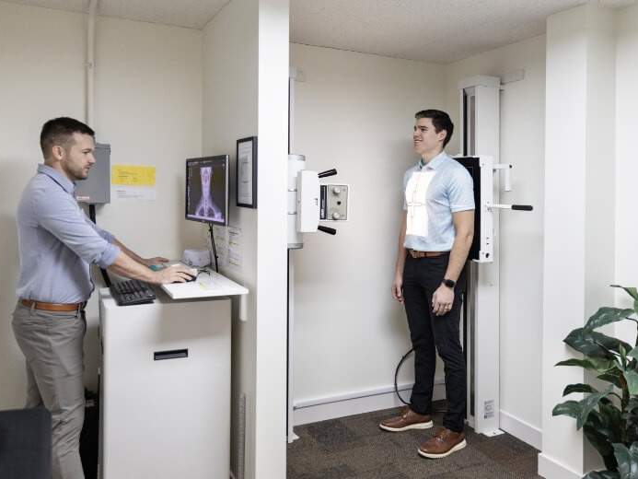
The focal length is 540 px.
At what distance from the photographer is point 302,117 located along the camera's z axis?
3.26 m

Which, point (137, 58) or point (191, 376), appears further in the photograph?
point (137, 58)

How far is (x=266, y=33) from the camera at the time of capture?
7.39 ft

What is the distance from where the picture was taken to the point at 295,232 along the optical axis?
250 centimetres

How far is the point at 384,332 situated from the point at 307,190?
1.49 metres

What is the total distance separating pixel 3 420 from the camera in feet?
3.78

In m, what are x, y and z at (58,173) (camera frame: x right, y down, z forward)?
(-1.09, -0.28, 2.24)

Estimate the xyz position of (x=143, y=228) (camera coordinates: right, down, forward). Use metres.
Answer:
(-0.98, -0.06, 2.98)

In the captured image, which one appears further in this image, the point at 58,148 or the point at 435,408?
the point at 435,408

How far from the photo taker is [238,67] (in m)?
2.50

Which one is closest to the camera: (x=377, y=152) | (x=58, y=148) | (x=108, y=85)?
(x=58, y=148)

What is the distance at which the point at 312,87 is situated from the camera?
329 centimetres

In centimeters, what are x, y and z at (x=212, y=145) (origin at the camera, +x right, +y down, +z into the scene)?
(-58, -51, 293)

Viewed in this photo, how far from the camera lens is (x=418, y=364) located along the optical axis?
3.21m

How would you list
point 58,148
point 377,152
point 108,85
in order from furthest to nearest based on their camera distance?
point 377,152 > point 108,85 > point 58,148

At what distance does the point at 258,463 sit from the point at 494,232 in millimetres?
1819

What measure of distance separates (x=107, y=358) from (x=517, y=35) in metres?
2.70

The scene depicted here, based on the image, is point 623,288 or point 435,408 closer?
point 623,288

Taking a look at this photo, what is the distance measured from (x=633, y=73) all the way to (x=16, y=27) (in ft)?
9.85

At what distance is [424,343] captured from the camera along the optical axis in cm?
317

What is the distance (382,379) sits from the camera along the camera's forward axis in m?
3.55

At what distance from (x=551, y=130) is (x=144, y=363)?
2188 mm

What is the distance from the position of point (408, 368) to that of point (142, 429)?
1.91m
